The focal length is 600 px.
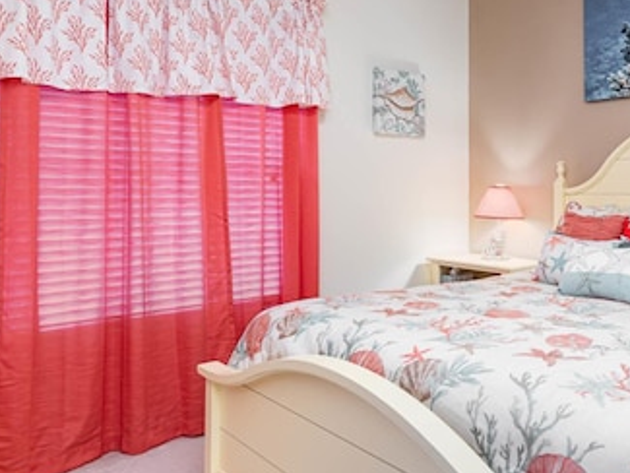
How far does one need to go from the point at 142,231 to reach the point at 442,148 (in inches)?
75.5

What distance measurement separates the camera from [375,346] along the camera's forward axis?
1609mm

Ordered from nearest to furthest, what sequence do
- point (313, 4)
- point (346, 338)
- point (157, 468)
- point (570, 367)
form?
point (570, 367) → point (346, 338) → point (157, 468) → point (313, 4)

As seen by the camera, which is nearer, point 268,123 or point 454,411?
point 454,411

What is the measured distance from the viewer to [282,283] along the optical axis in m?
3.17

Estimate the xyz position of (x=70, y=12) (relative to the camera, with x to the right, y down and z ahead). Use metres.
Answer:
(-0.95, -0.90, 2.54)

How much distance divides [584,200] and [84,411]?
255cm

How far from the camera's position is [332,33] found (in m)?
3.29

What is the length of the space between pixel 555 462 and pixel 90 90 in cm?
227

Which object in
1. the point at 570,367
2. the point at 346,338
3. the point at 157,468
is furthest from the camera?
the point at 157,468

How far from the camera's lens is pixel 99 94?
266 cm

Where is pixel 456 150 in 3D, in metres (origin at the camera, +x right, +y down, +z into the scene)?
(0.94, -0.57, 3.84)

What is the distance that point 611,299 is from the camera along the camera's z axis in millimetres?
2064

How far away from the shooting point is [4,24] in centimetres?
243

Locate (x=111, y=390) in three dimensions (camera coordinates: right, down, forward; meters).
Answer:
(-0.82, 0.63, 2.78)

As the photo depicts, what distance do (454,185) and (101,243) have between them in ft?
7.00

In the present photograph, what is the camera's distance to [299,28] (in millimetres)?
3083

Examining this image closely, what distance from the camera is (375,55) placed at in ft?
11.3

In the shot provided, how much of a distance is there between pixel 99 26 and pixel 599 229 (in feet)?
7.59

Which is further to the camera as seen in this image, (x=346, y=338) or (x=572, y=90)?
(x=572, y=90)

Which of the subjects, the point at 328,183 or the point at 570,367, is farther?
the point at 328,183

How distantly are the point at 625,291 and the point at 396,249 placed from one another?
1717 millimetres

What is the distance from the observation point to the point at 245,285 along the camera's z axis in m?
3.10
